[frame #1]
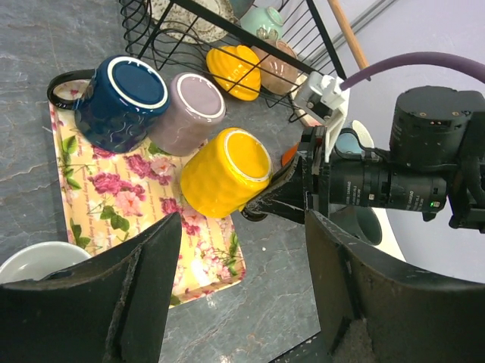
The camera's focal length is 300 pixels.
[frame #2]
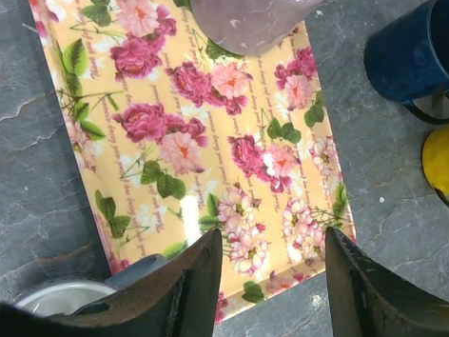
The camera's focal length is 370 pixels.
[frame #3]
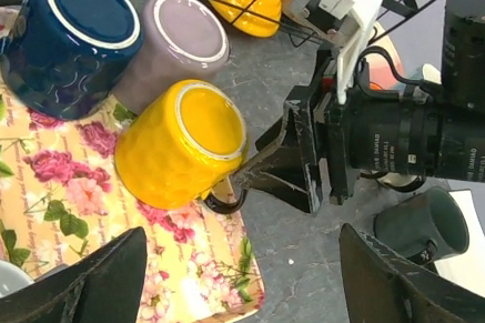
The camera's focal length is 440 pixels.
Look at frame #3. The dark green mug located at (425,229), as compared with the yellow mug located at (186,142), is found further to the right in the image.
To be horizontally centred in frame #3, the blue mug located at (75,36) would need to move right.
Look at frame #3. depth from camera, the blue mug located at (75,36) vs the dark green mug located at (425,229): closer
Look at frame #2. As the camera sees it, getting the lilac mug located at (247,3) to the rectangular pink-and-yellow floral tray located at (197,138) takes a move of 1.7 inches to the left, 3.4 inches down and 1.5 inches forward.
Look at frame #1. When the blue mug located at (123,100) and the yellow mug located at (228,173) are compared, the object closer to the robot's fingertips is the yellow mug.
